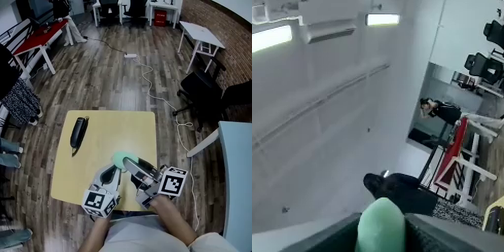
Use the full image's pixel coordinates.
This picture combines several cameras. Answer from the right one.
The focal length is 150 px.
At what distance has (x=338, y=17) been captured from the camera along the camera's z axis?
188.4cm

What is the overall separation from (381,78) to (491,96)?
139.00 inches

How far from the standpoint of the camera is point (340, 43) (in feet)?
9.713

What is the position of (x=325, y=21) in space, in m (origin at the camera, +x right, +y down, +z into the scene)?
(-0.671, -1.342, 1.755)

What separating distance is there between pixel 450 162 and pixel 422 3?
3.974 m

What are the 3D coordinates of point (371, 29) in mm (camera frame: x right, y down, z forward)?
(-161, -2338, 3467)

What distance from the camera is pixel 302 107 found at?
280.0 centimetres

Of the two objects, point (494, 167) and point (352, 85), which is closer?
point (494, 167)

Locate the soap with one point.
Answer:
[381, 245]

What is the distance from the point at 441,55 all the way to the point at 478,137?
8.066 ft

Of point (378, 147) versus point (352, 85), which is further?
point (378, 147)

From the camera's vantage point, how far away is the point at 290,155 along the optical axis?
306.8 centimetres

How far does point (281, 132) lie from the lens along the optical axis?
2.576 m

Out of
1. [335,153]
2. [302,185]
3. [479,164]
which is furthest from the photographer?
[335,153]

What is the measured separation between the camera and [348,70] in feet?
11.548

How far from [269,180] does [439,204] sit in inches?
125.59

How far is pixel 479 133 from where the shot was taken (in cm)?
273.6

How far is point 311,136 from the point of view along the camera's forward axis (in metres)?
3.410
